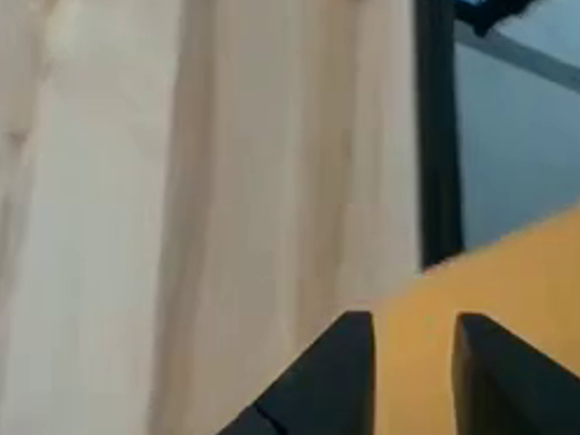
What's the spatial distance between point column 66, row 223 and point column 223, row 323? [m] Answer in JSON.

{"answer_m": 0.051}

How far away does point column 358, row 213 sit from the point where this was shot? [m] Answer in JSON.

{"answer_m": 0.257}

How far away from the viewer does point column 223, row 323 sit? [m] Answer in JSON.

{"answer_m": 0.221}

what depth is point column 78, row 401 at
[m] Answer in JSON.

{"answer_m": 0.196}

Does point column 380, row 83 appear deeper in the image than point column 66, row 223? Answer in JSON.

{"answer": true}

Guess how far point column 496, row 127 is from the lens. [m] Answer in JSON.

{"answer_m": 1.573}

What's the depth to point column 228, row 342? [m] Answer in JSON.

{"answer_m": 0.220}

